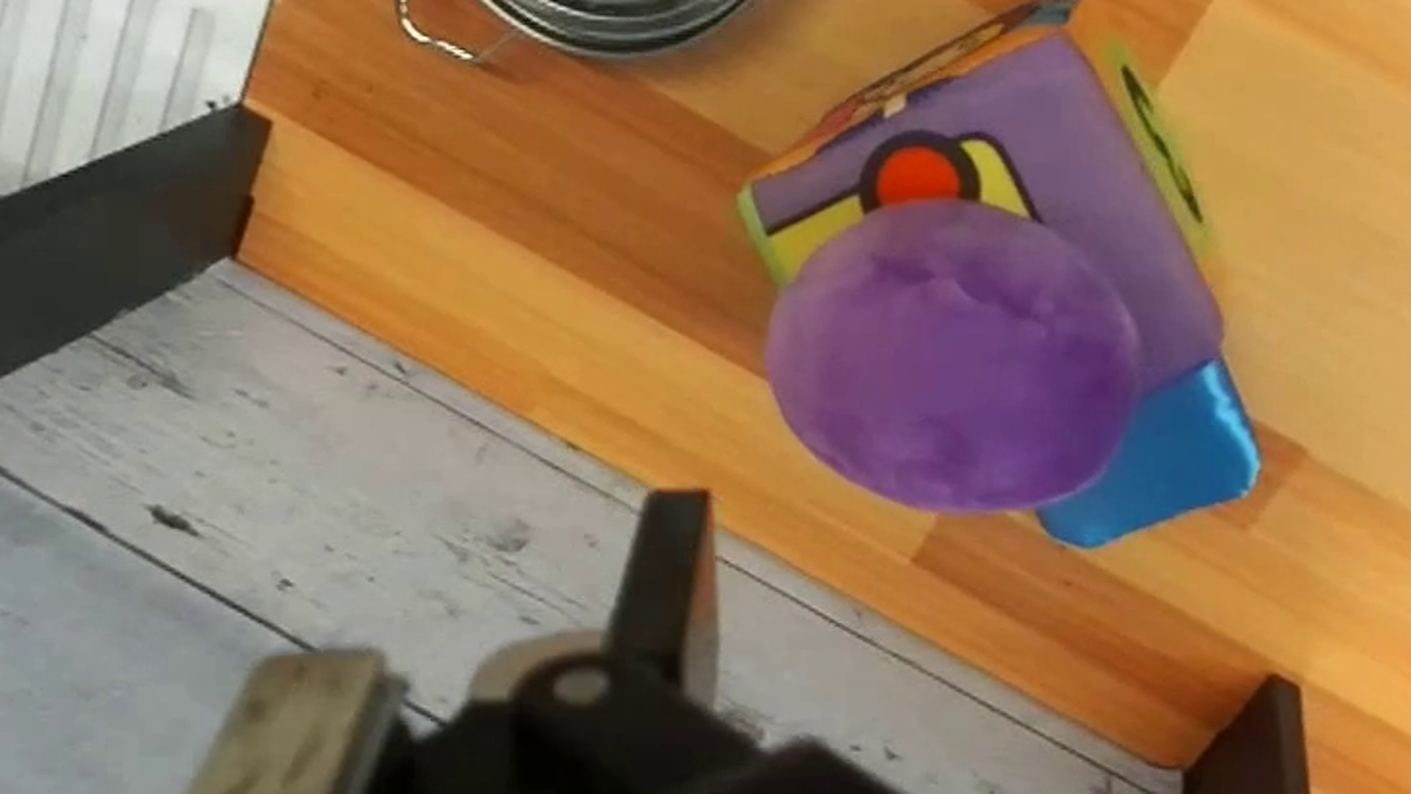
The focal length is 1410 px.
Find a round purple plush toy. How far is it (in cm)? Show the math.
Position in the image: (958, 343)
Endpoints: (781, 299), (1129, 415)
Apparent size = sqrt((1129 - 781)^2 + (415 - 299)^2) = 367 px
Physical size ≈ 6.6 cm
Depth = focal length * physical size / apparent size = 1410 * 6.6 / 367 = 25.4 cm
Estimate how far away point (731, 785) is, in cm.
9.4
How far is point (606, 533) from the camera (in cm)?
41.0
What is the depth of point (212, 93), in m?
0.425
